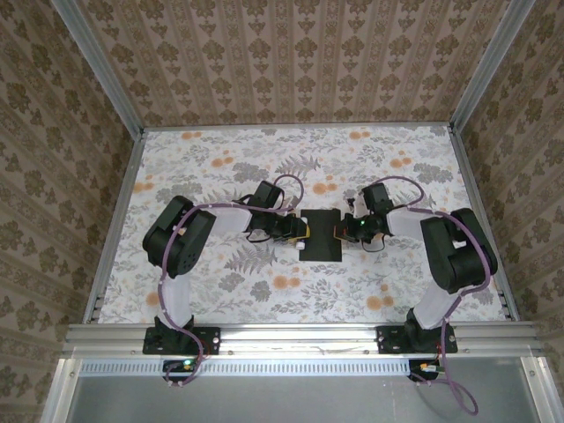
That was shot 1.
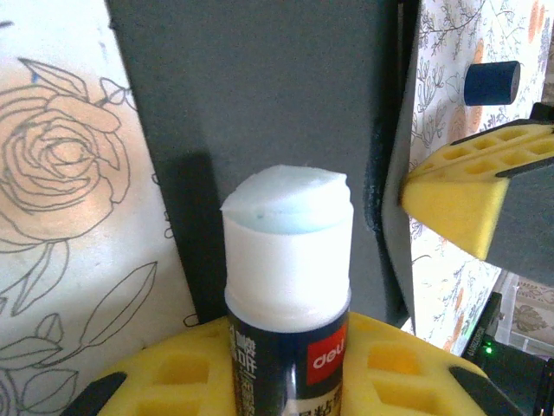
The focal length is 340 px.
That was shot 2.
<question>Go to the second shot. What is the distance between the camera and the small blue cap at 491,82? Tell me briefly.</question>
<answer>Somewhere near 199 millimeters.</answer>
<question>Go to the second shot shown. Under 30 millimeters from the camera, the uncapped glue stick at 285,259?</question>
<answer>Nope.</answer>
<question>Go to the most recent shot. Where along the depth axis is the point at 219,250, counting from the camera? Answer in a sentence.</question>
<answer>I'd estimate 87 millimeters.</answer>
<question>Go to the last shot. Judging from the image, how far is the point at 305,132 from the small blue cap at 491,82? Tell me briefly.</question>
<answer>Best guess: 161 millimeters.</answer>
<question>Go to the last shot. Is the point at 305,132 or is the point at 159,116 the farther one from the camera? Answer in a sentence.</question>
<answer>I think the point at 305,132.</answer>
